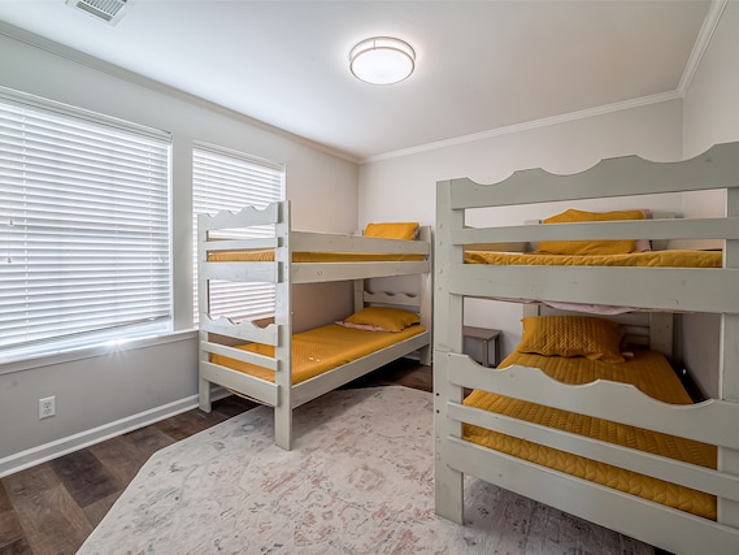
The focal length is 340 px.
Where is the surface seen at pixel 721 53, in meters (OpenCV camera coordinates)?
(1.74, -1.10, 1.66)

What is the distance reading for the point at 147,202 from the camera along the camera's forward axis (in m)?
2.38

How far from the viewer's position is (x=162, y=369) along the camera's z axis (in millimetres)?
2414

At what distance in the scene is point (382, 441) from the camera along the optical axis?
2104 mm

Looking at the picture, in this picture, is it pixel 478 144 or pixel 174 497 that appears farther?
pixel 478 144

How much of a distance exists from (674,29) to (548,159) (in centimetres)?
122

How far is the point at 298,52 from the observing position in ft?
6.49

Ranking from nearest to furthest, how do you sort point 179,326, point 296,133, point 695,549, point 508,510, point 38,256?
point 695,549, point 508,510, point 38,256, point 179,326, point 296,133

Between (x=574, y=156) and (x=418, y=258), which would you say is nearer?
(x=574, y=156)

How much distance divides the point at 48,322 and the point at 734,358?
3.01 m

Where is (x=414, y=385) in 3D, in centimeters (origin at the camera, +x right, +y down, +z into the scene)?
(41, 96, 303)

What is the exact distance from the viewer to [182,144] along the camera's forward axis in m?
2.52

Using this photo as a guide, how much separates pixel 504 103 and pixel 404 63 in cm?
107

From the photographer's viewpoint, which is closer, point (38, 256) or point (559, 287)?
point (559, 287)

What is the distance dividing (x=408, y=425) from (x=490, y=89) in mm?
2396

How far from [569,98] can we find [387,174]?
6.24 ft

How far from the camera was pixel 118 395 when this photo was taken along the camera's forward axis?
2205 millimetres

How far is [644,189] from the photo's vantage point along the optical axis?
1.02 meters

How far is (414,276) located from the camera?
3.78 meters

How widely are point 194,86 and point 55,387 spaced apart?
6.83ft

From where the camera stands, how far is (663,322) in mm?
2461

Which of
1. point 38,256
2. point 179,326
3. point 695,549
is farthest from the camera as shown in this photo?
point 179,326

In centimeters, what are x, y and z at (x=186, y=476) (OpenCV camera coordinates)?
(-94, 103, 178)
